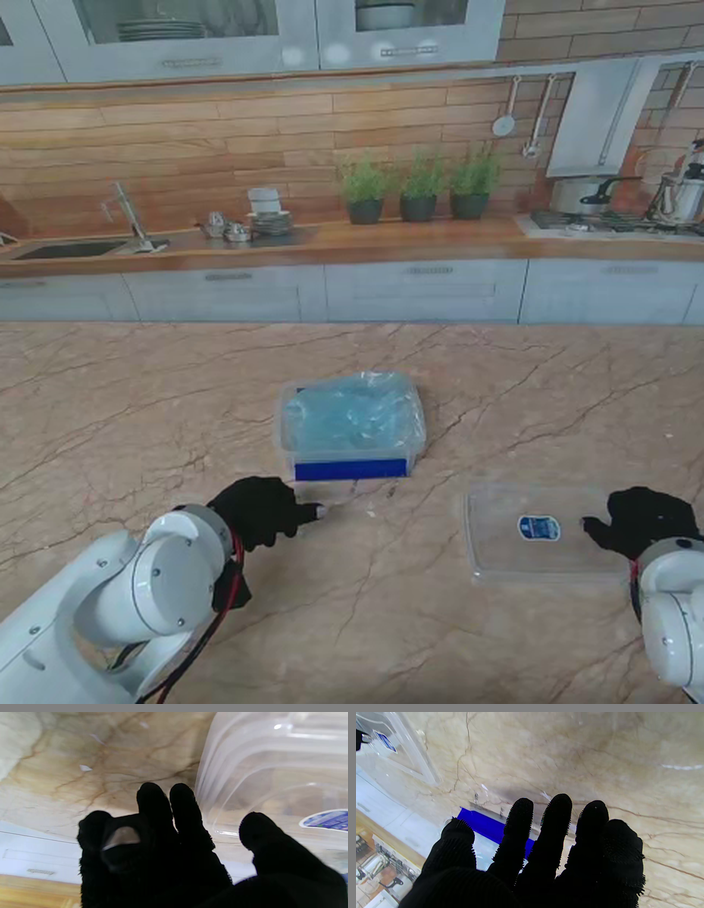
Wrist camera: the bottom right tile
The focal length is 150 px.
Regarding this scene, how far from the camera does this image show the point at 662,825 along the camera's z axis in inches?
4.68

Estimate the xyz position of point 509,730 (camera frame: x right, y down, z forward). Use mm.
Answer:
(-15, -75, 132)

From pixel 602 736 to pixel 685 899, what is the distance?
0.209 meters

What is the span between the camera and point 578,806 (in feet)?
0.499

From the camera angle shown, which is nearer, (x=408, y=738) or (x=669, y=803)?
(x=669, y=803)

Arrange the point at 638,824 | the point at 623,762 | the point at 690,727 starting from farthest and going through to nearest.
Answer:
the point at 638,824
the point at 623,762
the point at 690,727

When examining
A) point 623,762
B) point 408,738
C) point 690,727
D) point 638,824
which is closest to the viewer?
point 690,727

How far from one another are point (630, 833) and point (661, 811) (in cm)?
4.8

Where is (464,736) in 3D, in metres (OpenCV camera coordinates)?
(-0.071, -0.089, 0.168)

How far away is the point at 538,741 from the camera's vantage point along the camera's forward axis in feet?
0.410

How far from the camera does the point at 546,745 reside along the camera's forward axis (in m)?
0.124

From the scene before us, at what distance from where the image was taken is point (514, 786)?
7.17 inches

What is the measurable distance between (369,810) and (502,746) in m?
0.920

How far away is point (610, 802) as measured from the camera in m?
0.129

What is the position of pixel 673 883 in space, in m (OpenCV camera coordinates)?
(0.159, 0.074, 0.157)

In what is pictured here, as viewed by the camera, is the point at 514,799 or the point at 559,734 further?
the point at 514,799

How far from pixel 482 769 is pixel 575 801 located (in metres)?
0.122

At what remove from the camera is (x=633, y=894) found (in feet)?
0.275

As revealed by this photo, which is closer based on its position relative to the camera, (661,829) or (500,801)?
(661,829)

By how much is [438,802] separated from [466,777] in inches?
8.60

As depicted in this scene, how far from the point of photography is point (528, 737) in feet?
0.415

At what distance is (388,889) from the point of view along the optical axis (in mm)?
523

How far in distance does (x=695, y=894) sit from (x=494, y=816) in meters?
0.276
